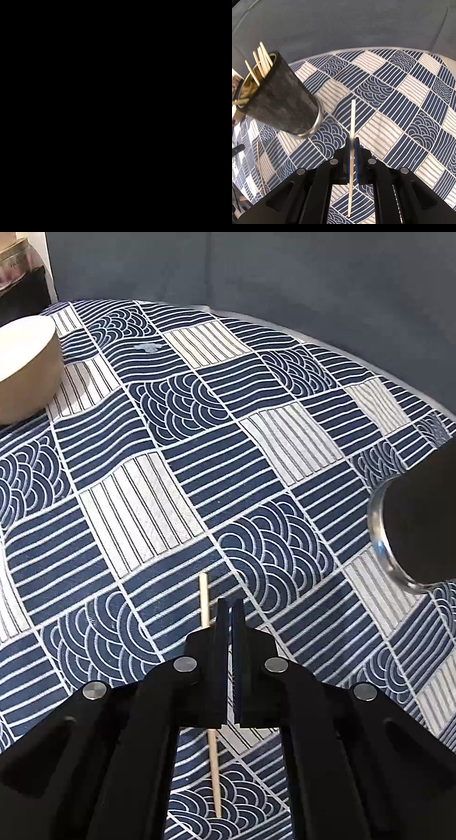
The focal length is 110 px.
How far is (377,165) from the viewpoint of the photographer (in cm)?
6.9

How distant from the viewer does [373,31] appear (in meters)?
0.235

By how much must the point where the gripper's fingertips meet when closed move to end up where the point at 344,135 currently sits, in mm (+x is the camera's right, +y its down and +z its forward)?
(-7, 7, 84)

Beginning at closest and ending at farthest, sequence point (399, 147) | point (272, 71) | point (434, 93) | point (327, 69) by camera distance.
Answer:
point (272, 71) → point (399, 147) → point (434, 93) → point (327, 69)

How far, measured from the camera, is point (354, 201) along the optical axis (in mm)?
154

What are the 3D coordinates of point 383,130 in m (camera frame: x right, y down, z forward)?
(0.079, 0.037, 0.198)

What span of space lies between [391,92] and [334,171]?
0.217 metres

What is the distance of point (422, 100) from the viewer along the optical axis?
0.201 metres

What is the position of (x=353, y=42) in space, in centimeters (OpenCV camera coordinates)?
(2.8, -22.2, 28.1)

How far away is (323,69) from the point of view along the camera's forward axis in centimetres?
30.0

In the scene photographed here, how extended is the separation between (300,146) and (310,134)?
39 millimetres

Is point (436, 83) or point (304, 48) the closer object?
point (436, 83)

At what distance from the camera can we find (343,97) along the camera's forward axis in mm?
247

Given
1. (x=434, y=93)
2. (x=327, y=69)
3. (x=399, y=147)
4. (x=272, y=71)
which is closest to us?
(x=272, y=71)

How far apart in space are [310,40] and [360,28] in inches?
6.30

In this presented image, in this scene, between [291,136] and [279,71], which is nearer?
[279,71]

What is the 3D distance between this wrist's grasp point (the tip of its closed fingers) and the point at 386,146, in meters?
0.097

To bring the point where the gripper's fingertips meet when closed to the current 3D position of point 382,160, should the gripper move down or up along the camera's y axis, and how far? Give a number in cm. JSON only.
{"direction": "down", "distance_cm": 5.2}

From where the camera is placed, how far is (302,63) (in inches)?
13.44

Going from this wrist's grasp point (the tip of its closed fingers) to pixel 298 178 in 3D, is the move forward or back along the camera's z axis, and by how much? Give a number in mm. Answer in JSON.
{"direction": "back", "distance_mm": 72}

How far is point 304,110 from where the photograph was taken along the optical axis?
0.179 m

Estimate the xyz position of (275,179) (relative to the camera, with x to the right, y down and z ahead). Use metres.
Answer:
(-0.190, 0.181, 0.199)

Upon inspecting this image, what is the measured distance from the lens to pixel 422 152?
0.161 meters

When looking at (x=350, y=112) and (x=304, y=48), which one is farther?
(x=304, y=48)

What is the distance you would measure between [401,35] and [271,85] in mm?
354

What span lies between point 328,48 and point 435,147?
1.356ft

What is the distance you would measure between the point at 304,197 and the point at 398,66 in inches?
12.83
